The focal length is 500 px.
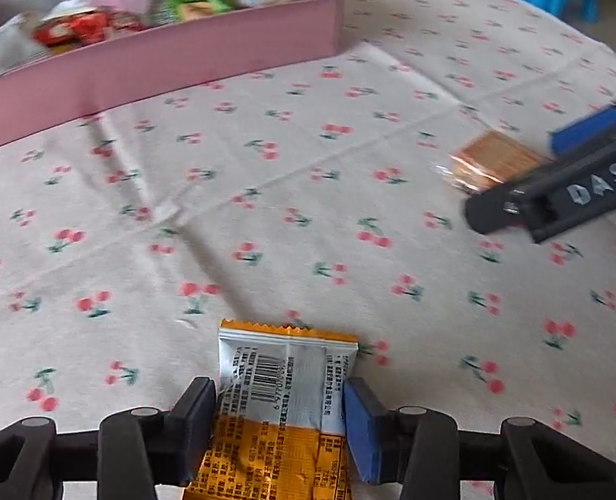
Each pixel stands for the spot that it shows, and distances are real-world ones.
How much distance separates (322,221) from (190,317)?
0.07m

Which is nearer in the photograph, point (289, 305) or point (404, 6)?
point (289, 305)

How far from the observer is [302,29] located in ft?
0.97

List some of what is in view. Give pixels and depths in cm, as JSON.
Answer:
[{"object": "orange packet", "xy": [276, 422], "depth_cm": 13.9}]

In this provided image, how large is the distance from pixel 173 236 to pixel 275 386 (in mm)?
90

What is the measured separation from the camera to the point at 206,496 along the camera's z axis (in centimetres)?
12.2

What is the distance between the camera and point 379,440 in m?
0.10

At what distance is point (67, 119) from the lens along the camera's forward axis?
26.4 centimetres

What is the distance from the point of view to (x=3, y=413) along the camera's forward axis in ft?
0.50

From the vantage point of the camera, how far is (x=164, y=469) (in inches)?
3.70

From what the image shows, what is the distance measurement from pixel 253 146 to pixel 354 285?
3.92 inches

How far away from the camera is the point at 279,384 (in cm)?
14.7

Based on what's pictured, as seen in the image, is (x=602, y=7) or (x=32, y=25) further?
(x=602, y=7)

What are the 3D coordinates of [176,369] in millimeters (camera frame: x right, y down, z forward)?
(-45, 41, 166)

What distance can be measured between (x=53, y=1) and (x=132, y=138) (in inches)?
8.85

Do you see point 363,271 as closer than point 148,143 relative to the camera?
Yes

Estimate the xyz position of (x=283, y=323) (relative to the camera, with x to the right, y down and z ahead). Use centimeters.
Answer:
(-0.9, 2.7, 18.3)

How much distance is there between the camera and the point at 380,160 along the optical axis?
24.8cm
